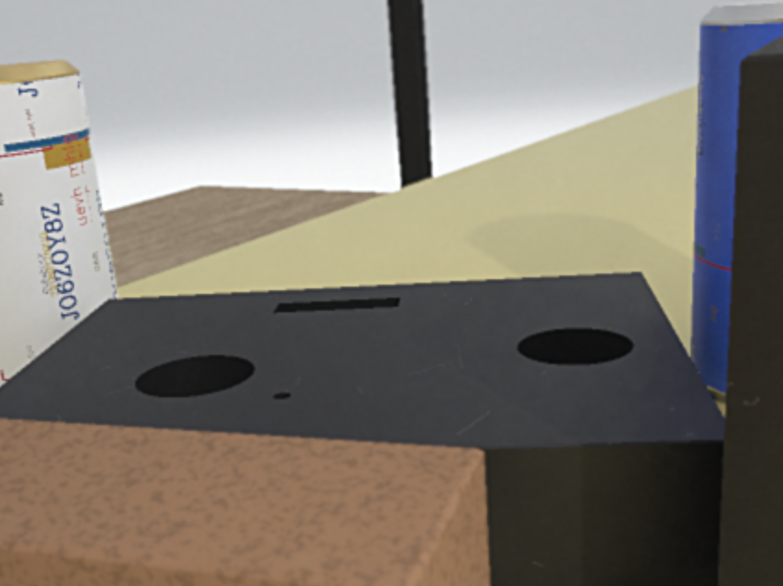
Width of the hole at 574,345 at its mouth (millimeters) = 31
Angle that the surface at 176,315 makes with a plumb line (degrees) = 90
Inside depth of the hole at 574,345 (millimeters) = 10
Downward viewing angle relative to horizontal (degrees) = 16
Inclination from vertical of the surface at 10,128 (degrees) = 0
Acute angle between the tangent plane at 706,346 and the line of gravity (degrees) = 0
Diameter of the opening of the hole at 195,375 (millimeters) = 33
